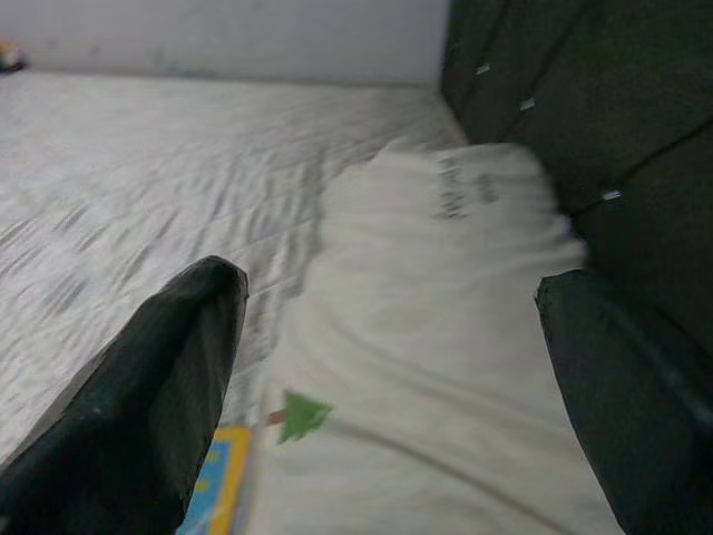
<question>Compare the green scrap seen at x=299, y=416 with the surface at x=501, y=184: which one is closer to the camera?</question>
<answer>the green scrap seen at x=299, y=416</answer>
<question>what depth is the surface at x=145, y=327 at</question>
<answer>69 mm</answer>
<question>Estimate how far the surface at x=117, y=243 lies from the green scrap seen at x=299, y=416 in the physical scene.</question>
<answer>506 mm</answer>
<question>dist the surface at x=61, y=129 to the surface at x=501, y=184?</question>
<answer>1010 mm</answer>
